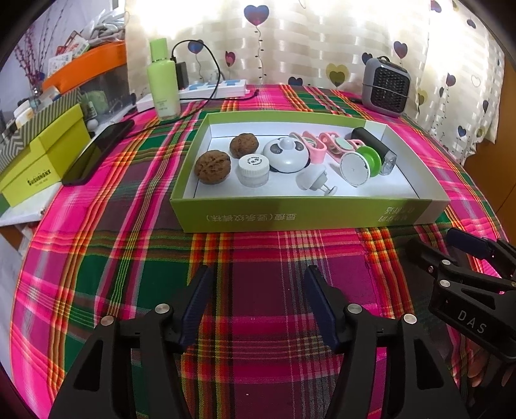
Input: If you ran a tape measure from the lens to each object, which of the white jar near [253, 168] or the grey heater would give the smaller reading?
1. the grey heater 2. the white jar
Output: 2. the white jar
Input: If the white jar were pushed straight toward the grey heater, which way would it move from the camera's view, right or left?
1. left 2. right
Output: 2. right
Input: Suppose the grey heater and the white jar were shifted, keeping their distances from the camera, so it looked straight through both. Which would be in front, the grey heater or the white jar?
1. the white jar 2. the grey heater
Output: 1. the white jar
Input: If this photo were printed on thin paper and viewed from the printed side, on which side would the grey heater be: right or left?
1. right 2. left
Output: 1. right
Input: To wedge a folded napkin into the gap between the white jar and the green bottle near [162, 76], which side of the white jar should it go against, from the camera's view: right or left?
1. left 2. right
Output: 1. left
